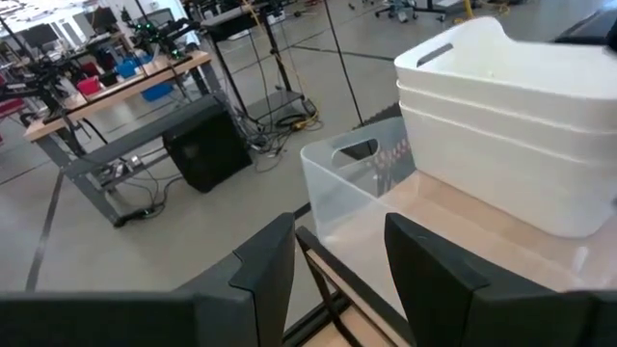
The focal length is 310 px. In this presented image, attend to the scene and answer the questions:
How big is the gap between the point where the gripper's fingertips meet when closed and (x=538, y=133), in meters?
0.202

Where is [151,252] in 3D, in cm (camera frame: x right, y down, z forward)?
(-100.2, 47.5, 195.4)

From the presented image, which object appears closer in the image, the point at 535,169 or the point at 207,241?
the point at 535,169

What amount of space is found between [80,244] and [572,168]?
9.144 ft

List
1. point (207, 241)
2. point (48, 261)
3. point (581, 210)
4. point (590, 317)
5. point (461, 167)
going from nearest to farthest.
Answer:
point (590, 317), point (581, 210), point (461, 167), point (207, 241), point (48, 261)

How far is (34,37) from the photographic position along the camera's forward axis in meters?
2.884

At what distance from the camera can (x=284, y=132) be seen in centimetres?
270.7

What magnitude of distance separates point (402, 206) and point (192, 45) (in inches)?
97.52

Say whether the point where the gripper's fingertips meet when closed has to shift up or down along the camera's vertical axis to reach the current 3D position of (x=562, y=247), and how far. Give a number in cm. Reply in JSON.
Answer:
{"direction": "down", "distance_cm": 3.7}

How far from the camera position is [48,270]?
2103mm

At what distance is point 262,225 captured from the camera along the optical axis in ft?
6.098

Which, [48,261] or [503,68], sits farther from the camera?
[48,261]

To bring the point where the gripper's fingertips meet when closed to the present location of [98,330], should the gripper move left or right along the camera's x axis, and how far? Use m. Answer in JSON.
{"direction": "left", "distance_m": 0.035}

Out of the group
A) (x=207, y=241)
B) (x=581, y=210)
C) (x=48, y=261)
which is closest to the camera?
(x=581, y=210)

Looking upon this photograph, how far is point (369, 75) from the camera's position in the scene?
3.151 metres

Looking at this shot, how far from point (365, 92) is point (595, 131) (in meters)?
2.792

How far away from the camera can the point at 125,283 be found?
179.7 centimetres

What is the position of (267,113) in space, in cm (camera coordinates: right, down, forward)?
(-39.6, -57.8, 284.7)

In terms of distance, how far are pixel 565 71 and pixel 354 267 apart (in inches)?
10.68

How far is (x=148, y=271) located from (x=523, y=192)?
2003 mm

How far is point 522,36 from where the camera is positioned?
9.258 feet

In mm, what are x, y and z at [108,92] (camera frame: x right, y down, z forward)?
(-1274, -532, 1944)

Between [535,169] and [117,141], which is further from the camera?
[117,141]

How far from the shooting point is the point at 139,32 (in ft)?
7.434

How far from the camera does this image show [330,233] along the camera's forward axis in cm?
31.1

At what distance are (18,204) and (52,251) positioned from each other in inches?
50.23

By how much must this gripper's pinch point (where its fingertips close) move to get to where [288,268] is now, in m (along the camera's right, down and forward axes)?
(-0.017, 0.008, -0.017)
